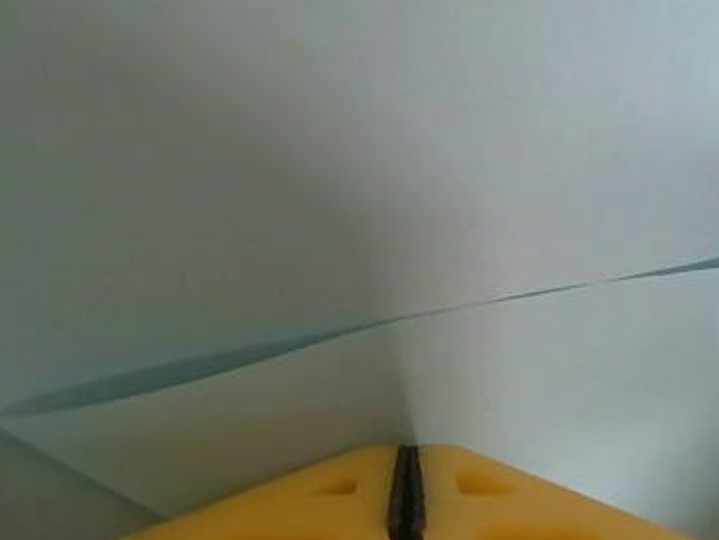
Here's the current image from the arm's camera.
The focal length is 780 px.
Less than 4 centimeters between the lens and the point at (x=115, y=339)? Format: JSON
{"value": false}
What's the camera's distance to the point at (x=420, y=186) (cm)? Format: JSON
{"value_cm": 8.9}
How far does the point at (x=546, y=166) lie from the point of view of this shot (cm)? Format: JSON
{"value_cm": 9.7}
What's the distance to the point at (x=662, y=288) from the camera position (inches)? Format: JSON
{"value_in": 4.4}
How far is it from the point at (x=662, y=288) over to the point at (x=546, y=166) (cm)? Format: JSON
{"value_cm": 3.0}
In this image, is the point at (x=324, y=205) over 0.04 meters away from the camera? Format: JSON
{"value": true}
